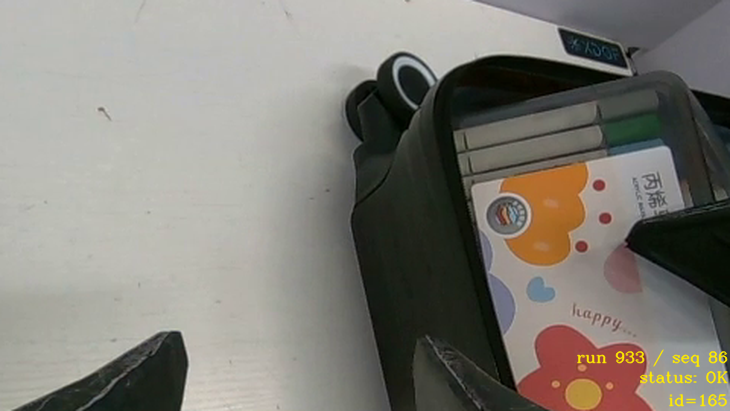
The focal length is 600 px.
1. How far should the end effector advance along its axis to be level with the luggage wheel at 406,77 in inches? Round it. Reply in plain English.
Along the tool axis, the luggage wheel at 406,77 sits beyond the tool tip by 11 in.
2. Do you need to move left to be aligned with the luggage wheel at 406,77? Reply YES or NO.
NO
